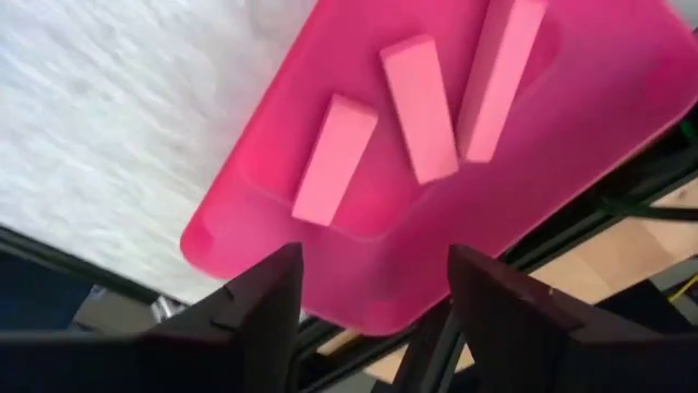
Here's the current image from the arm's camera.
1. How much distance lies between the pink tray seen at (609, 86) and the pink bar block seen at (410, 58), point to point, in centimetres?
Roughly 8.6 cm
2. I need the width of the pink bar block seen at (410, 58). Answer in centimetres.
Roughly 2.5 cm
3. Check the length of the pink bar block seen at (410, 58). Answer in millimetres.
Roughly 76 mm
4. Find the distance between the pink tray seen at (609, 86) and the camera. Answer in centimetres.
Roughly 15.1 cm
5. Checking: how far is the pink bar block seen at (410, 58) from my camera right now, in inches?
Roughly 6.4 in
